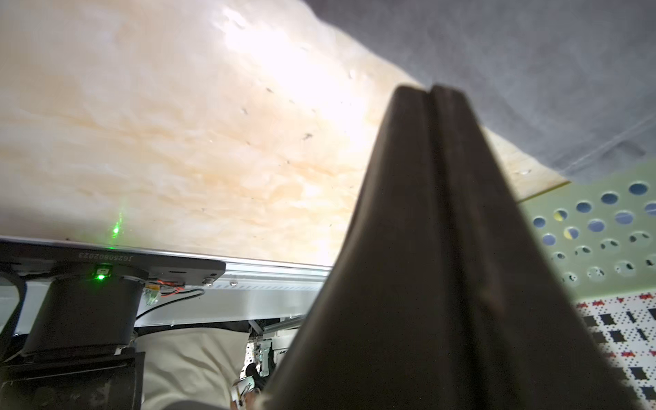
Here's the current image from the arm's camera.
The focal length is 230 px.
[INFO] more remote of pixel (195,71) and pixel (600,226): pixel (600,226)
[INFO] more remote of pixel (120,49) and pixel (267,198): pixel (267,198)
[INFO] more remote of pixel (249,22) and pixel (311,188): pixel (311,188)
